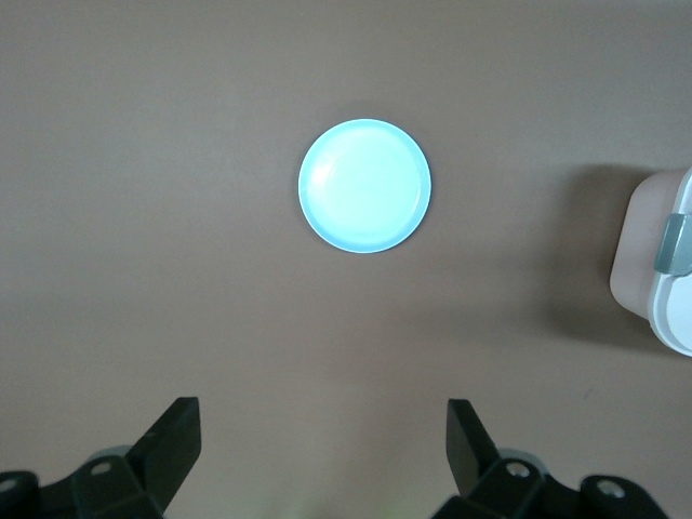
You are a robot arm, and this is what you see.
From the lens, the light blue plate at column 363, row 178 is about 0.598 m away.
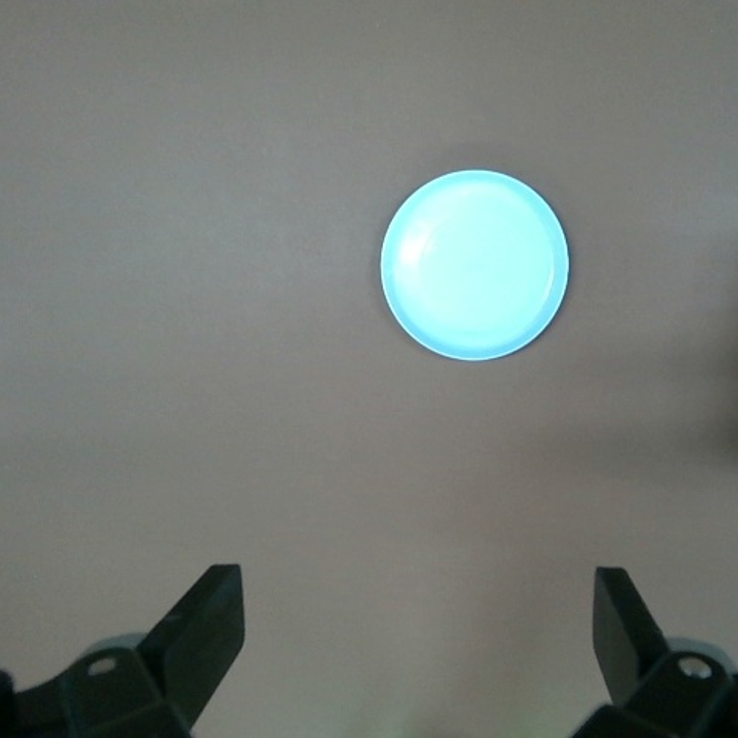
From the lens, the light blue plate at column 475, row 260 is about 0.600 m away.
